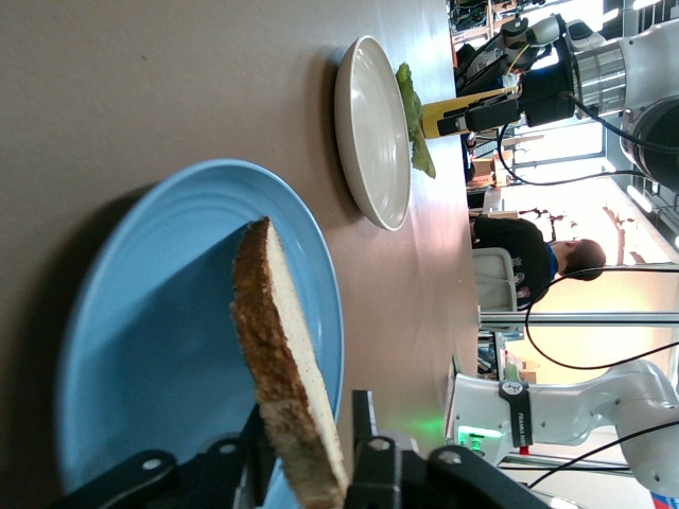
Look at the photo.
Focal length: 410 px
(1) Compute the depth of the blue plate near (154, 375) in camera coordinates. Give it in millimetres. Roughly is fine.
Solution: about 174 millimetres
(2) What's the image-vertical offset of the slice from the gripper's line in the wrist camera? Give it in millimetres. Roughly is fine.
Solution: 50 millimetres up
(3) Compute the x-y correction (end-effector frame, no approach) needed to point the gripper at the blue plate. Give it in millimetres. Roughly is fine.
Solution: 70 millimetres left; 12 millimetres up
